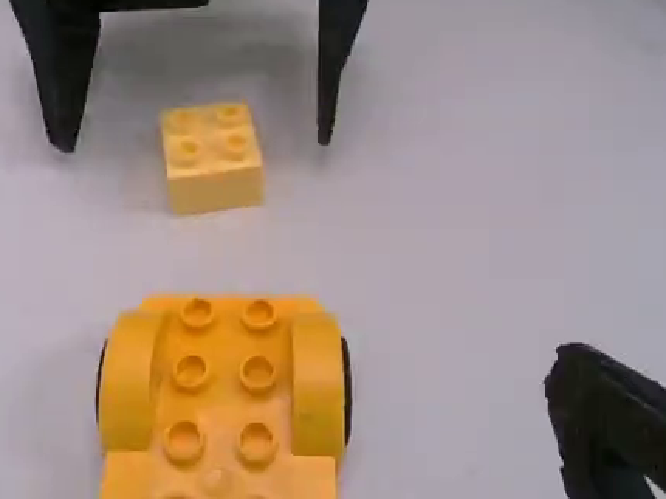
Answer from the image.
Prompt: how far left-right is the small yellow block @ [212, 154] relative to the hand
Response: 1.5 cm left

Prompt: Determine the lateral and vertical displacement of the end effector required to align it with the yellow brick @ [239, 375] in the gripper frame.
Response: 0.4 cm left; 3.6 cm down

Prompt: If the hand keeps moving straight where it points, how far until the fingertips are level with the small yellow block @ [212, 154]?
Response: 11.7 cm

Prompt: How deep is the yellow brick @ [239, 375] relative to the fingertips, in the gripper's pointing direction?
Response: 3.6 cm

